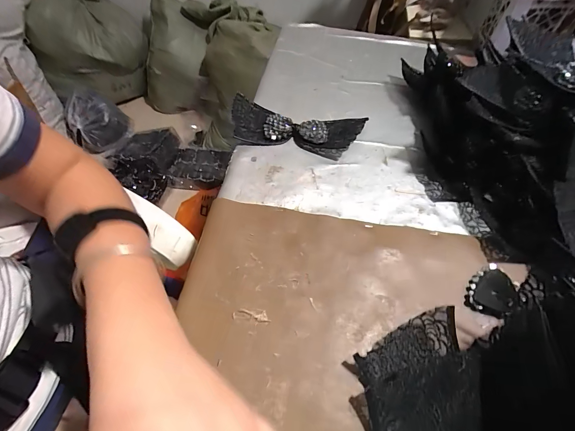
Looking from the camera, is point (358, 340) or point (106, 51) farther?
point (106, 51)

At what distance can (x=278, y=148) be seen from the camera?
0.437 m

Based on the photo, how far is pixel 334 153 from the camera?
0.433m

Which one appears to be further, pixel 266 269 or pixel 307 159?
pixel 307 159

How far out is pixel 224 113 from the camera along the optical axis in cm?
130.8

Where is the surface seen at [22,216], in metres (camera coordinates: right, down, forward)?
(-0.481, 0.002, 0.544)

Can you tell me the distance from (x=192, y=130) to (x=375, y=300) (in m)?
1.384

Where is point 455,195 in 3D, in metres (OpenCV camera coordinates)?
(0.221, -0.027, 0.404)

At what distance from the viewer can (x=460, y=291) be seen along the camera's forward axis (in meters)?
0.327

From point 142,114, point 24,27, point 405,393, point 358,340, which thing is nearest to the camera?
point 405,393

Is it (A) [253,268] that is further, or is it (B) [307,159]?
(B) [307,159]

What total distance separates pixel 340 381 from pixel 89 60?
1.554 metres

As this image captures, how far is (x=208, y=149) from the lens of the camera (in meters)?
1.355

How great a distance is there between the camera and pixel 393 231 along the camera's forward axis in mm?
365

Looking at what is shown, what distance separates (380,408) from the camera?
0.248 metres

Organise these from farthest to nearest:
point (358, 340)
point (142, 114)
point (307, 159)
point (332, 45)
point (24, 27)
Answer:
point (142, 114) → point (24, 27) → point (332, 45) → point (307, 159) → point (358, 340)

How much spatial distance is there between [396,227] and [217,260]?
8.41 inches

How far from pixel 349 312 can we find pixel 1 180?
13.17 inches

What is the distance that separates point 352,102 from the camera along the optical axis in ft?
1.653

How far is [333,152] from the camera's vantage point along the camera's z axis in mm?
433

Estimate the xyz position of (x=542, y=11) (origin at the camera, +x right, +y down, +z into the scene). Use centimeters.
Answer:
(45.8, -36.7, 54.9)

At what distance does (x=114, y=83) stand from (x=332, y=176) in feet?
4.761

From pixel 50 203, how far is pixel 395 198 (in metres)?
0.380
